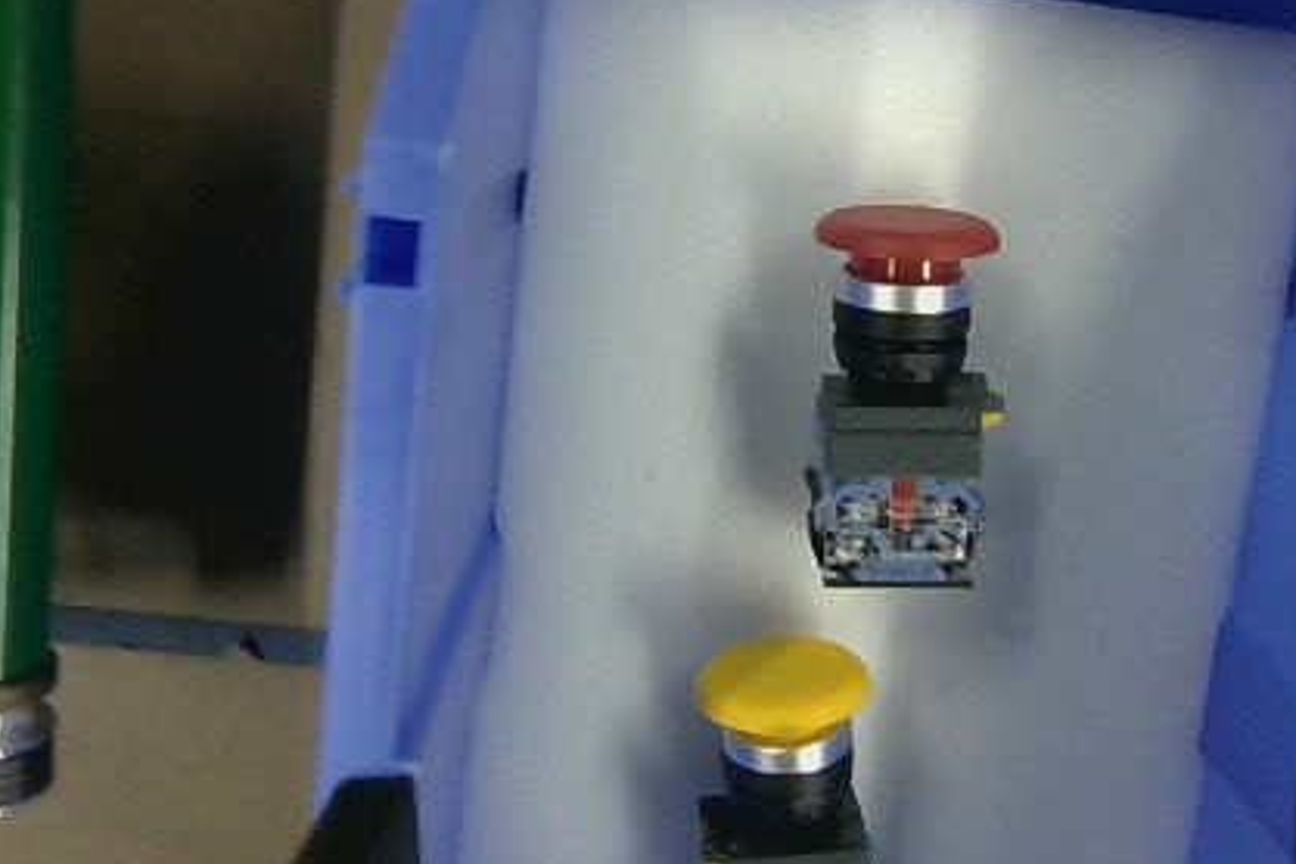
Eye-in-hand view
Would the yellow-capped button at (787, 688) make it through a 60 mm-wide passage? yes
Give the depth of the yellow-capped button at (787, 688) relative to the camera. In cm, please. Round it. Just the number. 31
